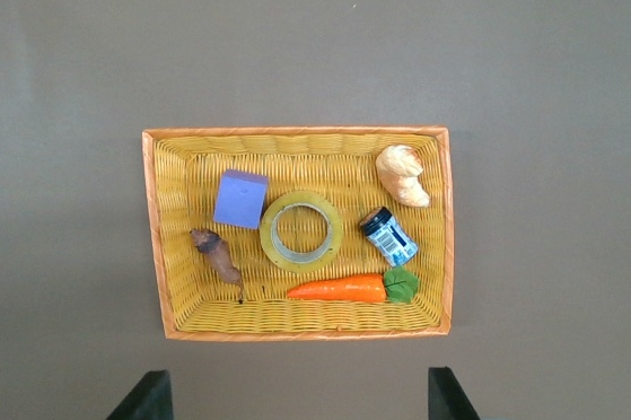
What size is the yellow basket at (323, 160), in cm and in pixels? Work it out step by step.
True size ≈ 39.5 cm
Edge pixels: (151, 235), (453, 231)
Size in the image = √((453 − 151)² + (235 − 231)²) = 302 px
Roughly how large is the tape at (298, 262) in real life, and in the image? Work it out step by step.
True size ≈ 11.5 cm
Edge pixels: (264, 213), (338, 250)
Size in the image = √((338 − 264)² + (250 − 213)²) = 83 px
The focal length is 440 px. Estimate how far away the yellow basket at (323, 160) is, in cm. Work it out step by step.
Distance from the camera = focal length × true size / size in the image = 440 × 39.5 / 302 = 57.5 cm
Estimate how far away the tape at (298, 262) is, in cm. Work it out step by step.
Distance from the camera = focal length × true size / size in the image = 440 × 11.5 / 83 = 61.0 cm
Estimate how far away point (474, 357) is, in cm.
67.0
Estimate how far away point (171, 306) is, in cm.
58.3
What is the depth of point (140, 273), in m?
0.643
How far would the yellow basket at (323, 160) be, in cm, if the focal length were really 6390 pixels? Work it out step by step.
Distance from the camera = focal length × true size / size in the image = 6390 × 39.5 / 302 = 835.8 cm
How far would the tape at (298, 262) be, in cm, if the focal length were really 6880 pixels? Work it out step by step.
Distance from the camera = focal length × true size / size in the image = 6880 × 11.5 / 83 = 953.3 cm
